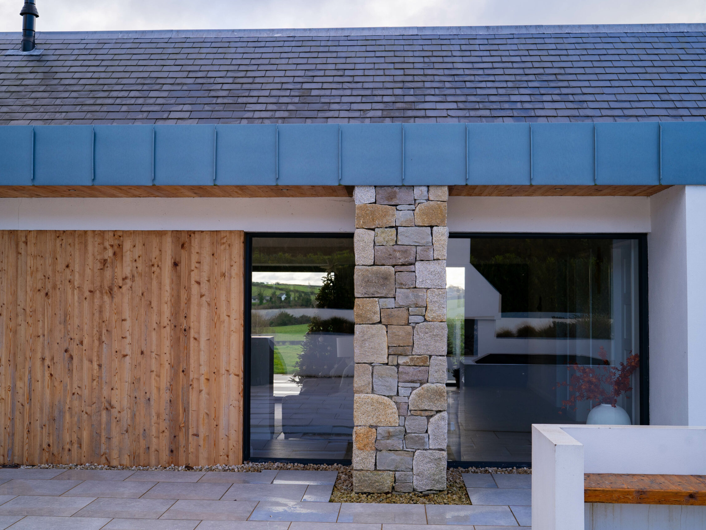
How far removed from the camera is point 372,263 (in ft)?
17.1

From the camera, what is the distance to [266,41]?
7.11 metres

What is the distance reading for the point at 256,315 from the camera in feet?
20.7

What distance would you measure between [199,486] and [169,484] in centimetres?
32

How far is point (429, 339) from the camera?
518 centimetres

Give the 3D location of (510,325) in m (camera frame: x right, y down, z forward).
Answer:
(1.70, 0.66, 6.29)

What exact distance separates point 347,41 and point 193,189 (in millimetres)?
2848

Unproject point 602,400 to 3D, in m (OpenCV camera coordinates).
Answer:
(2.65, 1.44, 6.21)

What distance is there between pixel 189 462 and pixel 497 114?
4740 millimetres

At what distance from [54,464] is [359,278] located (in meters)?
3.92

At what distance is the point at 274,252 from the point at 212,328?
105 centimetres

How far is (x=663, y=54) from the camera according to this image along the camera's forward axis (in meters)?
6.52

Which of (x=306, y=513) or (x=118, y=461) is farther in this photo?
(x=118, y=461)

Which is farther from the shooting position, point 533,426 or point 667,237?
point 667,237

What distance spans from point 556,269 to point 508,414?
1.65 meters

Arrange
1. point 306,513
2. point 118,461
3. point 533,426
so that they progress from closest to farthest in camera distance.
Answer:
point 533,426
point 306,513
point 118,461

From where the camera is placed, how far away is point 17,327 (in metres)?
6.16

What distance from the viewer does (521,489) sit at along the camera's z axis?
5.46 meters

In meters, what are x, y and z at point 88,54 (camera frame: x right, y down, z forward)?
(-3.24, -2.58, 7.02)

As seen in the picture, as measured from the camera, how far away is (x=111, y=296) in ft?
20.2

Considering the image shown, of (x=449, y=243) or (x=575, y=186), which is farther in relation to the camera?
(x=449, y=243)

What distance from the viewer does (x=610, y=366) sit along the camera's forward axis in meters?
6.25

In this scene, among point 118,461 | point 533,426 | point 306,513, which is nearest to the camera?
point 533,426
